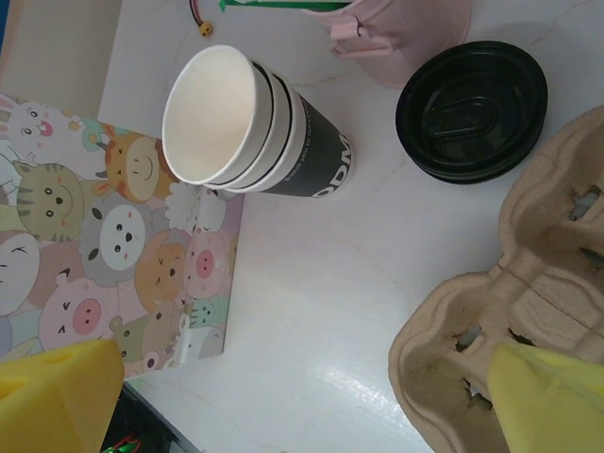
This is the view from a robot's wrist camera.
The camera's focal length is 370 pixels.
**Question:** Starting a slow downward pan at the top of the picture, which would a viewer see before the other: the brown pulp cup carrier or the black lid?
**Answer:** the black lid

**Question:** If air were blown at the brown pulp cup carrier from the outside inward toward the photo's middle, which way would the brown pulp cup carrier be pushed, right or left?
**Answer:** left

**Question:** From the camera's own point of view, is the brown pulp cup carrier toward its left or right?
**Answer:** right

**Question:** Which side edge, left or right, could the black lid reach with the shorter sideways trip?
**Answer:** right

